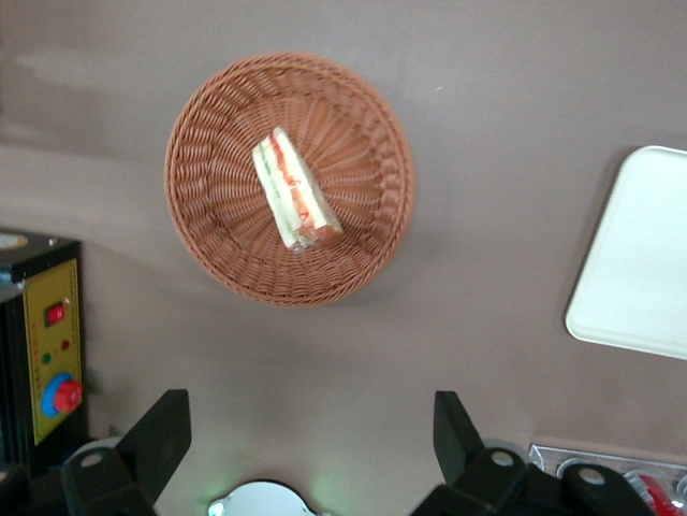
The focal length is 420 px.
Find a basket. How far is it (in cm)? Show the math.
Pixel: (365, 252)
Edge pixels: (185, 106), (393, 252)
Span in pixels = sqrt((393 - 185)**2 + (252 - 106)**2) = 254 px
Actual span ~ 28.9 cm
Distance from the camera = focal length * actual span / span in pixels = 420 * 28.9 / 254 = 47.8 cm
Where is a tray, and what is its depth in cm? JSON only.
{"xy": [642, 268], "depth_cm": 55.0}
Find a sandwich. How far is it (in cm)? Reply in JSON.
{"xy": [292, 190], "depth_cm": 44.5}
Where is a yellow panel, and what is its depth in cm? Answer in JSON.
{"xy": [48, 354], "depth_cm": 52.6}
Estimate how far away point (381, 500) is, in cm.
68.1
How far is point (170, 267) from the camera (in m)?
0.574
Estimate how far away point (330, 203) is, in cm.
52.5
